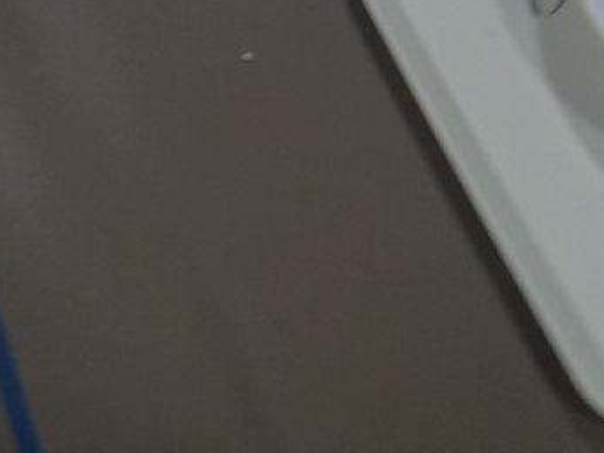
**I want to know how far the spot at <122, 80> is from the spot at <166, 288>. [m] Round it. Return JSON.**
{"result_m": 0.10}

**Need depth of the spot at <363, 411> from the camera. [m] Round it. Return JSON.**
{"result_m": 0.32}

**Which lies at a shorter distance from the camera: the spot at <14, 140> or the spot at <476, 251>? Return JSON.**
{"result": "spot at <476, 251>"}

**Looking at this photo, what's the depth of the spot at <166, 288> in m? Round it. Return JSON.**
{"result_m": 0.35}

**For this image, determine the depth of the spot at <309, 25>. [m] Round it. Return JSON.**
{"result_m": 0.38}

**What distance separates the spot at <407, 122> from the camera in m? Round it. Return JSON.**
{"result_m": 0.35}

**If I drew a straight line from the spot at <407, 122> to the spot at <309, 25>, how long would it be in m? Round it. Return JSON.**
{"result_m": 0.07}

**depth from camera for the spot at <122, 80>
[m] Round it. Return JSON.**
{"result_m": 0.39}

